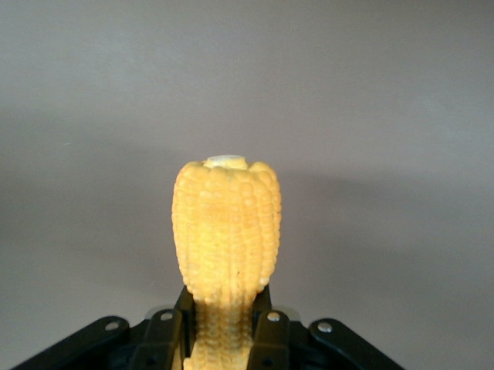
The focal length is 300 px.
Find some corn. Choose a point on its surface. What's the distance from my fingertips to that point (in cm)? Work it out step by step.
Where the fingertips would meet: pixel (229, 294), depth ~ 16.4 cm
Corn: pixel (227, 198), depth ~ 12.1 cm
Ahead = object depth - fingertip depth = 12.1 - 16.4 = -4.3 cm
Right of the fingertips ~ 0.2 cm
Down from the fingertips ~ -5.5 cm
Distance = sqrt(ahead**2 + right**2 + down**2) = sqrt((-4.3)**2 + 0.2**2 + (-5.5)**2) = 7.0 cm
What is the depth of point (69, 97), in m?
0.291
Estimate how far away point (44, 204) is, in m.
0.318
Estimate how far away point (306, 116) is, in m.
0.279
